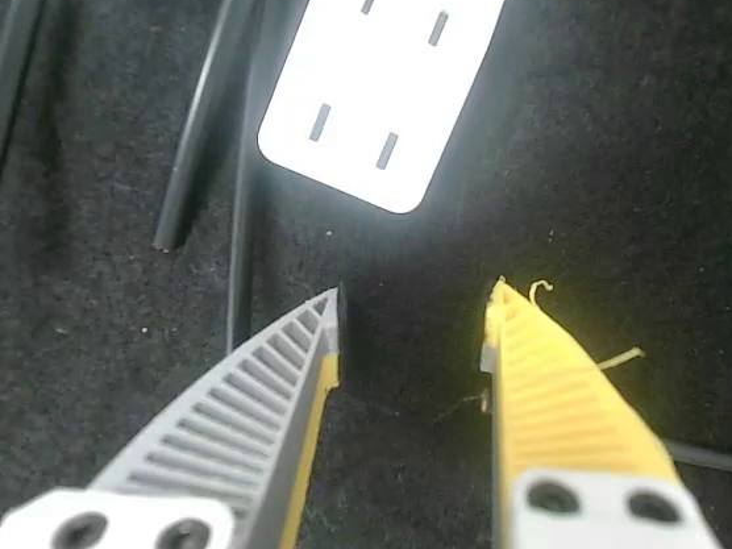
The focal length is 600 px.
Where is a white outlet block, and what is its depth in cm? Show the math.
Pixel: (389, 63)
Endpoints: (305, 13), (473, 80)
Span in pixels = √((473 - 305)² + (80 - 13)²) = 181 px
True span ≈ 2.9 cm
Distance = focal length × true span / span in pixels = 600 × 2.9 / 181 = 9.6 cm
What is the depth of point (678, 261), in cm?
12.9
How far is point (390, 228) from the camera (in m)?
0.126
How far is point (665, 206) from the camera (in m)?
0.127
